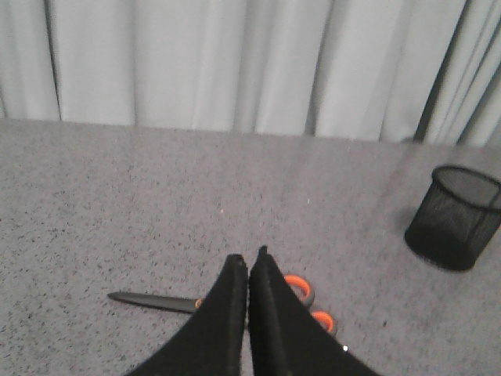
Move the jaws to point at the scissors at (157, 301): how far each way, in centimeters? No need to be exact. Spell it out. left by eight centimetres / down by fifteen centimetres
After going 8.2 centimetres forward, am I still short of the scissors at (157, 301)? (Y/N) Y
